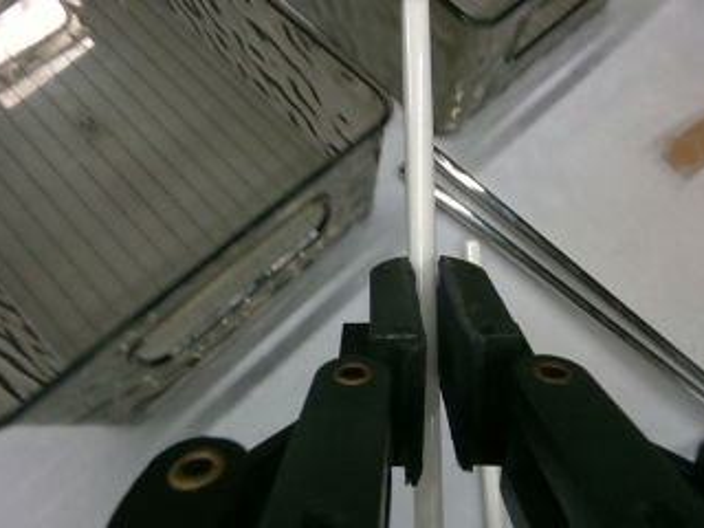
The white chopstick at (416, 133) has a depth from the camera of 9.2 centimeters.
The camera is separated from point (573, 170) by 24.0 centimeters.
The depth at point (27, 23) is 26.5 centimeters.
From where the picture was taken, point (700, 227) is about 22.9 centimeters away.
The photo places point (654, 262) at a depth of 22.4 centimeters.
Along the camera's viewing axis, point (364, 192) is 19.9 centimeters out.
Point (617, 436) sits 5.5 centimeters from the camera.
